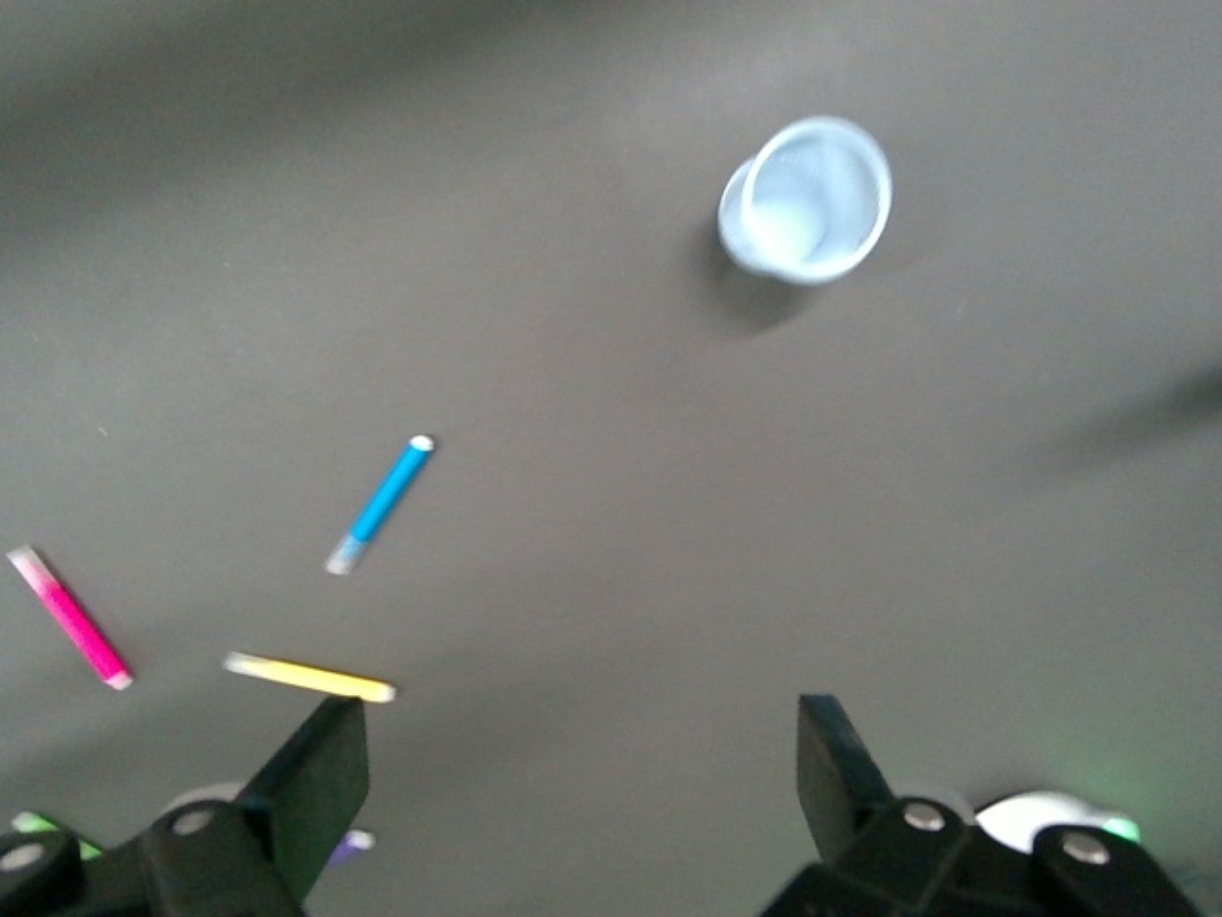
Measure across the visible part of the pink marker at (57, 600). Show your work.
True size ≈ 14.1 cm
Endpoints: (17, 548), (125, 687)
Size in pixels = √((125 - 17)² + (687 - 548)²) = 176 px
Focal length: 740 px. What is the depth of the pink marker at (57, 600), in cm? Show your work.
Depth = focal length × true size / size in pixels = 740 × 14.1 / 176 = 59.3 cm
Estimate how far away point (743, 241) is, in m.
0.484
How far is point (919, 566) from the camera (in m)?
0.606
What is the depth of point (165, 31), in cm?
50.5
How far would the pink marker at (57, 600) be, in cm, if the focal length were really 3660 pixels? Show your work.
Depth = focal length × true size / size in pixels = 3660 × 14.1 / 176 = 293.2 cm
